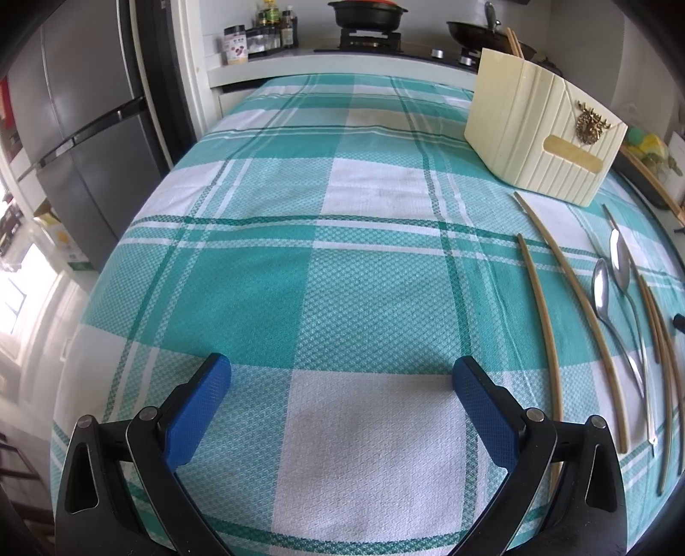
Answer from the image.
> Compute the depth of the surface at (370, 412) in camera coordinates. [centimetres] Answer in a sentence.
From the viewpoint of this photo, the surface at (370, 412) is 9.9 centimetres away.
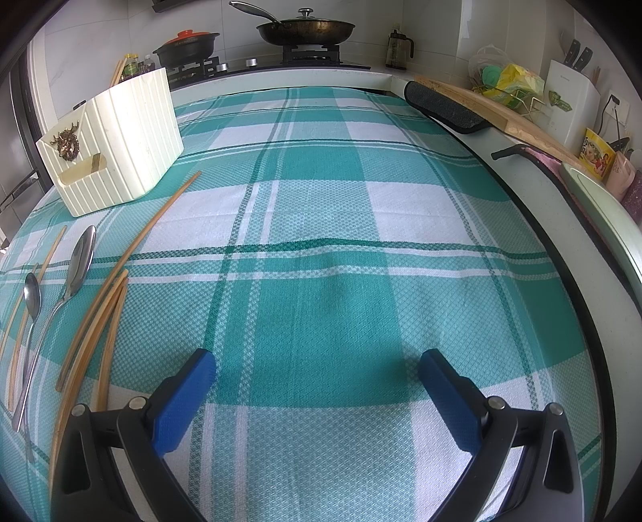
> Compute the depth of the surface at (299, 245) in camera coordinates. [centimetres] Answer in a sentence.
From the viewpoint of this photo, the surface at (299, 245) is 15.4 centimetres away.
